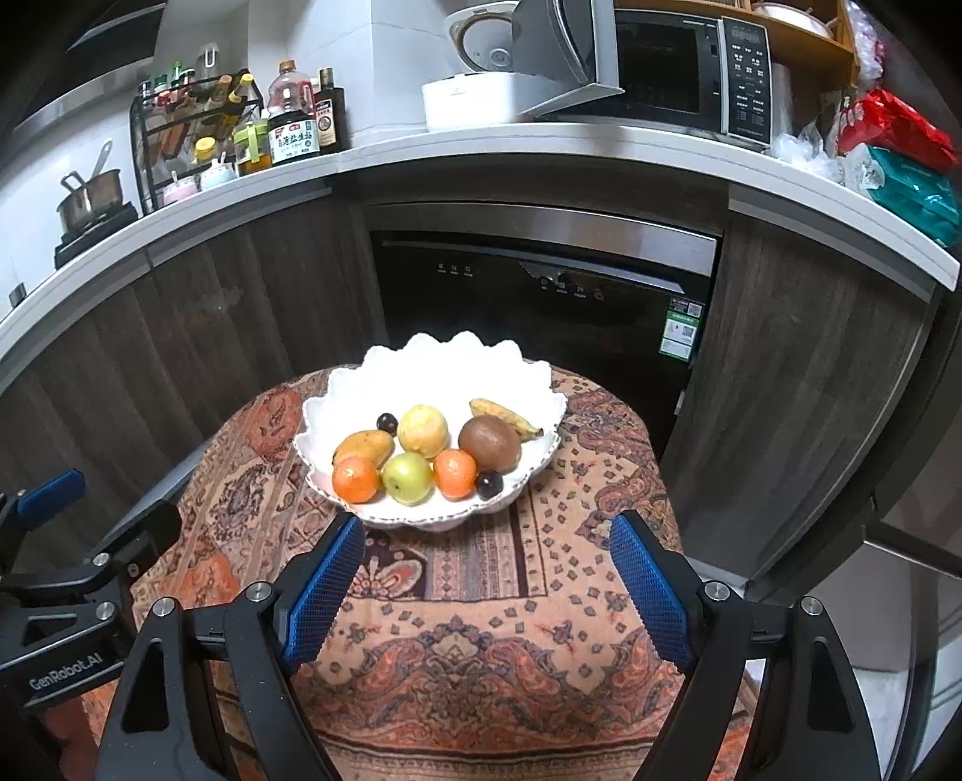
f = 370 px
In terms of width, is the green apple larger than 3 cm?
Yes

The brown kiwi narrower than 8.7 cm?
Yes

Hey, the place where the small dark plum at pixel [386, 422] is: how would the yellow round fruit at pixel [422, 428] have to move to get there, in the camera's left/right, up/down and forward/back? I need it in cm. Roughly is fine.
left by 5 / up by 0 / forward by 5

